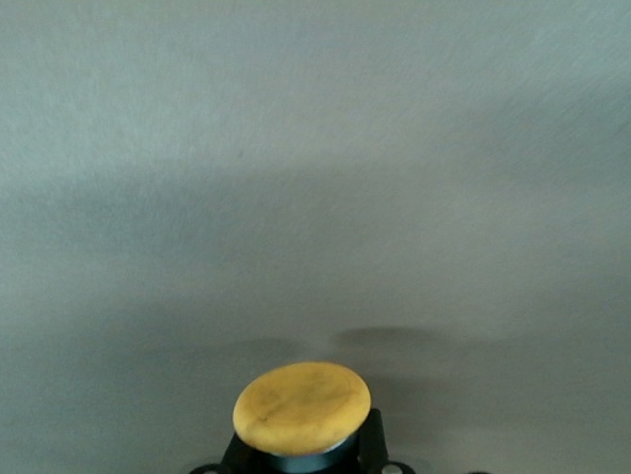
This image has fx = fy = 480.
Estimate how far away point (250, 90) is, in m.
0.160
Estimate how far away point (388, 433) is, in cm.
18.5
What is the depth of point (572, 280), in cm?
16.2
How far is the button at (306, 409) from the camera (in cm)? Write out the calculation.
Actual span ≈ 3.9 cm
Opposite edges: (234, 409), (369, 409)
Span in pixels = 369 − 234 = 135 px
Depth = focal length × actual span ÷ span in pixels = 480 × 3.9 ÷ 135 = 13.9 cm
